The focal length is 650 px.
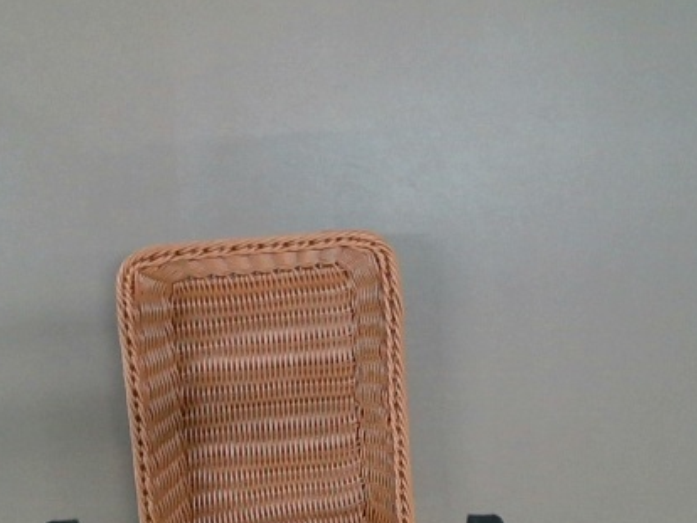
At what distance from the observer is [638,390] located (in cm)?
65.2

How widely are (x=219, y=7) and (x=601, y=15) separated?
35.7cm

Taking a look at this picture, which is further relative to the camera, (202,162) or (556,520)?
(556,520)

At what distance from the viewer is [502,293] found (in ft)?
2.090

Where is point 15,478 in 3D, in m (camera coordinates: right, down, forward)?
(-0.325, 0.212, 0.609)

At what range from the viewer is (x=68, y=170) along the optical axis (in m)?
0.600

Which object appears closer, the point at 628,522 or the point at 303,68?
the point at 303,68

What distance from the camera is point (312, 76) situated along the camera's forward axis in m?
0.613

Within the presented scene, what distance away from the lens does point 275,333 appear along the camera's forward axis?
62.1cm

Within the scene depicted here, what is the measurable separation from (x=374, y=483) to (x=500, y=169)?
0.327 m

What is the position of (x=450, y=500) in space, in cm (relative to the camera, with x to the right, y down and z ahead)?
(10.1, 23.9, 64.4)

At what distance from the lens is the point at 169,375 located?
1.986 ft

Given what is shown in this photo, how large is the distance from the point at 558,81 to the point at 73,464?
23.37 inches

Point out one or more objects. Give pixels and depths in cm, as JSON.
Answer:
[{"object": "basket", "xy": [265, 422], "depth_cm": 62.7}]

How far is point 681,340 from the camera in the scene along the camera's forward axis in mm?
653

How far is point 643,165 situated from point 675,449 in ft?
0.938

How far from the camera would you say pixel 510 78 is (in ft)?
2.056
